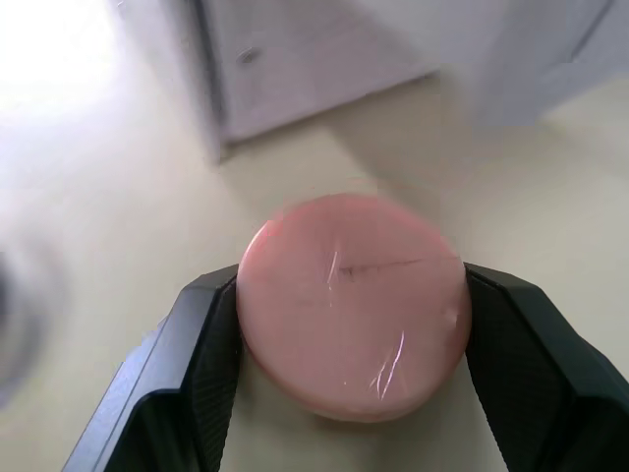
Query: Tell me if the pink disc is wider than 0.04 m.
[1] Yes
[2] No
Result: 1
